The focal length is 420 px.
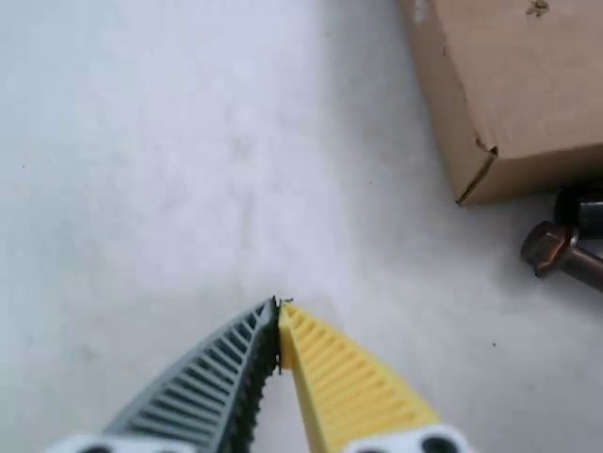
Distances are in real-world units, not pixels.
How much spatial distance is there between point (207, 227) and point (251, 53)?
0.276 ft

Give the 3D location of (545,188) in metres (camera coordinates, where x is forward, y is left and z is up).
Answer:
(0.159, -0.091, 0.015)

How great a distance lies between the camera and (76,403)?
15.4 cm

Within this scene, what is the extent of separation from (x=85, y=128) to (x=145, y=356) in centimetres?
10.4

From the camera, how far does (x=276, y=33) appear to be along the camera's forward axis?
0.196 meters

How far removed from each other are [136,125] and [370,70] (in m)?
0.105

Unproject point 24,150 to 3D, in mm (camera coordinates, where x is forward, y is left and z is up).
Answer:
(189, 123, 34)

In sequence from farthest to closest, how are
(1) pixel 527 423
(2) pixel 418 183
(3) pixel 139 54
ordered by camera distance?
(3) pixel 139 54 > (2) pixel 418 183 > (1) pixel 527 423

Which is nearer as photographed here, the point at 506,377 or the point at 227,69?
the point at 506,377

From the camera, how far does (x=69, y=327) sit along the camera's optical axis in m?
0.163

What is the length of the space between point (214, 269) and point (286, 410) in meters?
0.057

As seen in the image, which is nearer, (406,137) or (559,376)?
(559,376)

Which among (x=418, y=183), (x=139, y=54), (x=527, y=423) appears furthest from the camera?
(x=139, y=54)

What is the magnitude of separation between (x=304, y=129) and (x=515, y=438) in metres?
0.135

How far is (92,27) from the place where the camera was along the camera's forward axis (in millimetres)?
208

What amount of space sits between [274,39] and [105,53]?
0.081 meters

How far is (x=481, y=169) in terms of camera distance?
0.462 ft

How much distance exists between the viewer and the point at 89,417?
15.2 centimetres

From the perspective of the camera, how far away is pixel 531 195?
0.532 feet

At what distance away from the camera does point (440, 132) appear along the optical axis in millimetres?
170

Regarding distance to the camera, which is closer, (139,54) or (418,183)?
(418,183)

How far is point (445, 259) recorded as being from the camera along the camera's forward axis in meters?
0.157

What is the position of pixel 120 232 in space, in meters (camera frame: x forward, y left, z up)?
(0.173, 0.074, -0.002)
